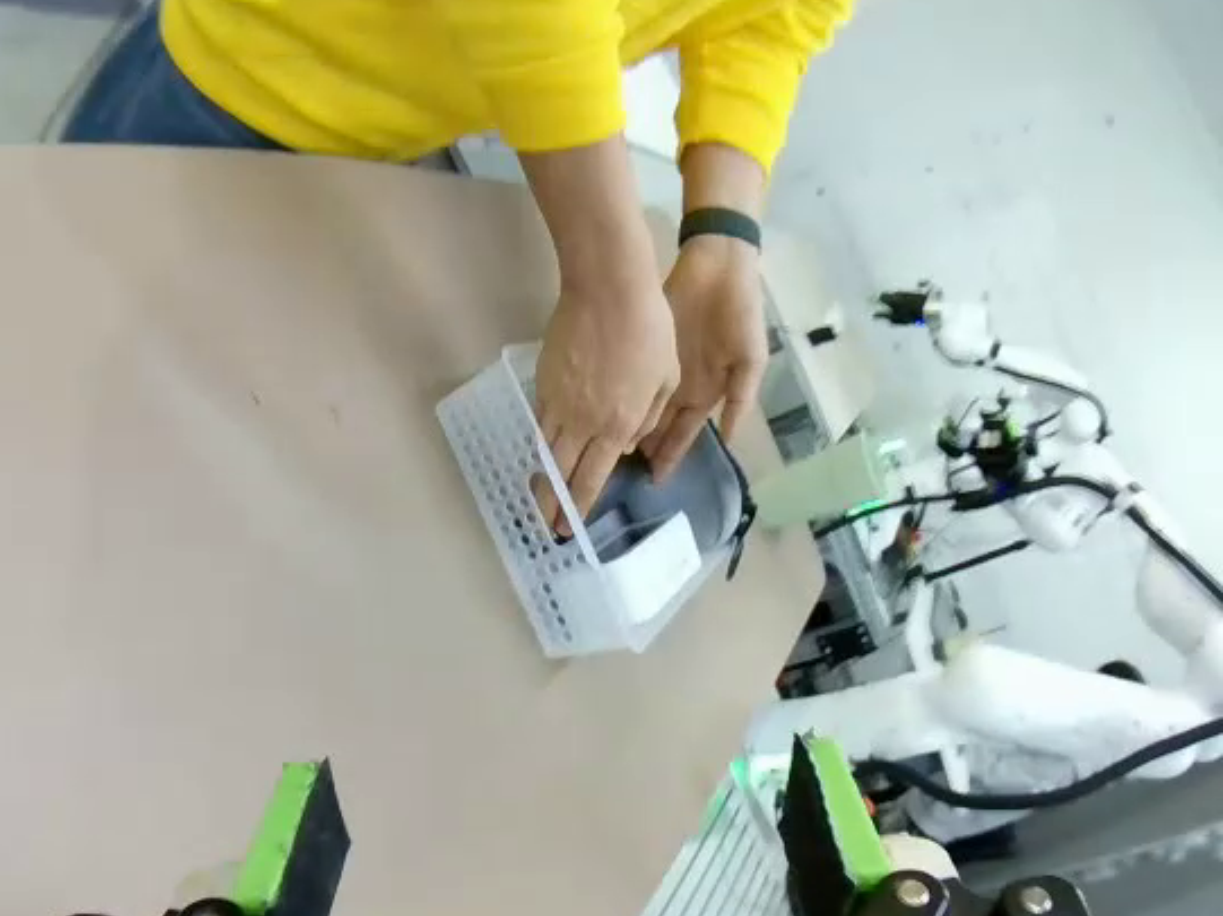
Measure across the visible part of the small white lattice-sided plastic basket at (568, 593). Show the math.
Physical span ≈ 21.3 cm
Edge pixels: (447, 395), (659, 628)
Span in the image = √((659 − 447)² + (628 − 395)²) = 315 px
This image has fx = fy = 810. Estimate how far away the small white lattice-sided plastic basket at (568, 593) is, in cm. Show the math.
Depth = focal length × physical span / span in the image = 810 × 21.3 / 315 = 54.8 cm
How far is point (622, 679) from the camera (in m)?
0.643
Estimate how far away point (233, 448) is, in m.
0.409
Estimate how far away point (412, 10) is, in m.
0.443
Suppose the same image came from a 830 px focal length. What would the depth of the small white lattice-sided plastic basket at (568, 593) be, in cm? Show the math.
Depth = focal length × physical span / span in the image = 830 × 21.3 / 315 = 56.1 cm
